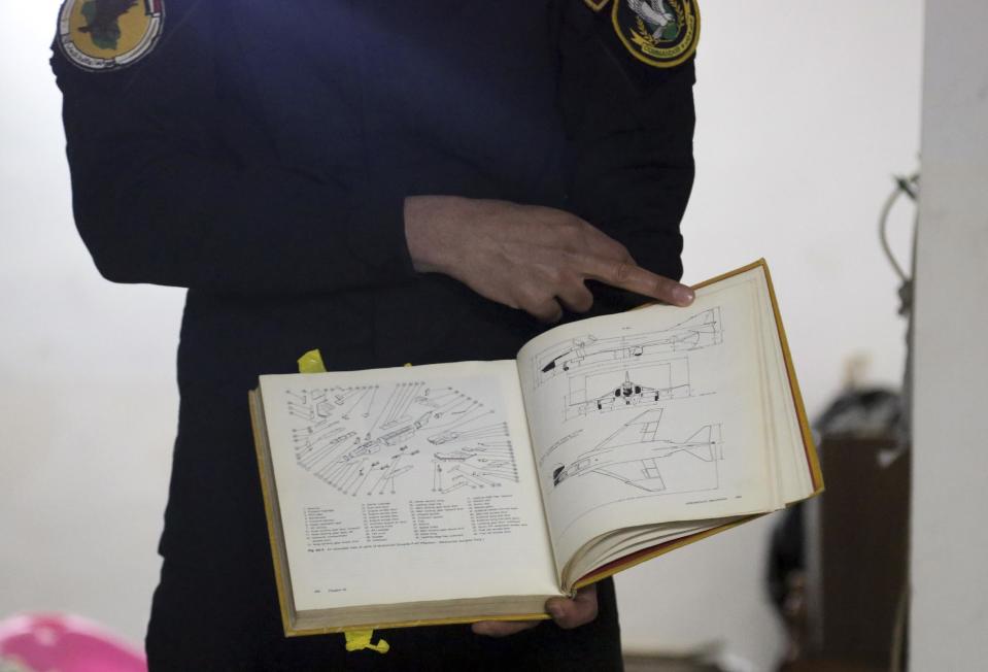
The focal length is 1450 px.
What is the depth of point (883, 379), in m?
1.318
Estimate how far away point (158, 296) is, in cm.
107.4
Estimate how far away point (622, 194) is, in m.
1.053
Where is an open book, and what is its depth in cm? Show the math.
Position in the image: (531, 463)
Edge pixels: (271, 533), (794, 389)
Apparent size = sqrt((794 - 271)^2 + (533 - 389)^2) = 542 px
True size ≈ 35.0 cm
Distance = focal length * true size / apparent size = 1450 * 35.0 / 542 = 93.6 cm
